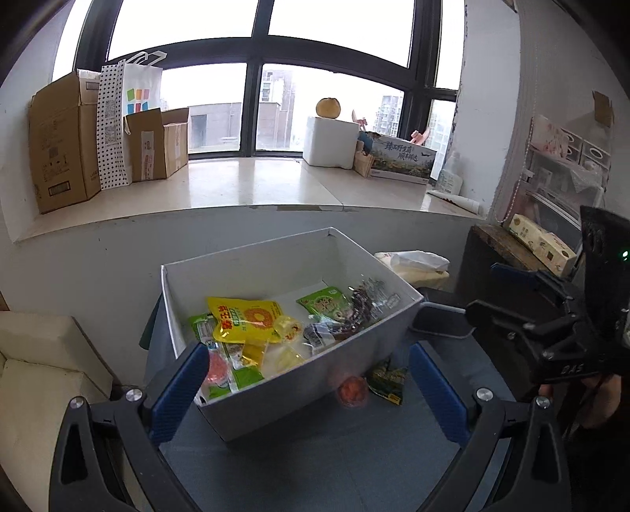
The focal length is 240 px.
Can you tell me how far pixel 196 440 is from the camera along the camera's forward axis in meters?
0.21

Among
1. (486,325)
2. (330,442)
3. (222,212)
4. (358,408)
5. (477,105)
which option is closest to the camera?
(486,325)

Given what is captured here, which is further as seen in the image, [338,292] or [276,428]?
[338,292]

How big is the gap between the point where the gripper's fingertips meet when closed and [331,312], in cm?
26.5

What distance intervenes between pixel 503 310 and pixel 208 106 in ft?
3.41

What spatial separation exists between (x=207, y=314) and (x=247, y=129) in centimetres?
76.5

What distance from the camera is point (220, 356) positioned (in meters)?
0.30

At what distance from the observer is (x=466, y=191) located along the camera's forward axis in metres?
0.71

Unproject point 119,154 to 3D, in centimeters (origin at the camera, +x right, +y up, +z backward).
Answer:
(-54.6, 33.8, -46.4)

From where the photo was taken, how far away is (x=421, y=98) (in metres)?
0.81

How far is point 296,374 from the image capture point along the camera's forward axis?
20.0 centimetres

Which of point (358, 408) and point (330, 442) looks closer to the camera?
point (330, 442)

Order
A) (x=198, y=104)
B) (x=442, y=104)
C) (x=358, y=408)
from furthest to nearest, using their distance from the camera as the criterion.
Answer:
(x=442, y=104)
(x=198, y=104)
(x=358, y=408)

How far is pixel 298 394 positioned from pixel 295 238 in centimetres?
23.5

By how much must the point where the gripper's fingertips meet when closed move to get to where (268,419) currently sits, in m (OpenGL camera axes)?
(-0.048, -0.133, -0.108)

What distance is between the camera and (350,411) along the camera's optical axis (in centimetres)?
27.4

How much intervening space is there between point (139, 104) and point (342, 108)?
78.3cm

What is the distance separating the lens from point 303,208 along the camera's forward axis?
474 millimetres

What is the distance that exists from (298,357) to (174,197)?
1.381 feet

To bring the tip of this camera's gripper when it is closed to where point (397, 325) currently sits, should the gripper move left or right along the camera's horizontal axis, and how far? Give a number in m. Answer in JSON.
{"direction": "right", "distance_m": 0.108}

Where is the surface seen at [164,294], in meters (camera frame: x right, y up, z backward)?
(-0.166, -0.024, -0.238)

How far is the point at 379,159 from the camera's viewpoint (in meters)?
0.75

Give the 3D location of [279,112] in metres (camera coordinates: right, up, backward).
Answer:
(-0.125, 0.644, -0.813)

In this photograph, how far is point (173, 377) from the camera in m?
0.08

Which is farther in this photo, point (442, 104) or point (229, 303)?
point (442, 104)

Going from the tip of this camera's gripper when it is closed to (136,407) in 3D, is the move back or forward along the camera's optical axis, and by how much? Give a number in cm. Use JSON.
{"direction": "back", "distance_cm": 7.5}

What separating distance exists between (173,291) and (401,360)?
1.181 feet
